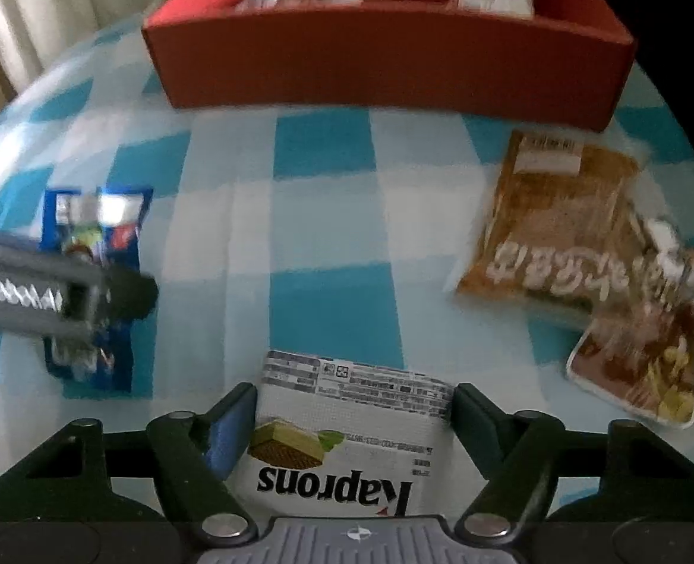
How much is the distance from the red box @ (390, 62) to pixel (620, 57)? Use inches.

5.2

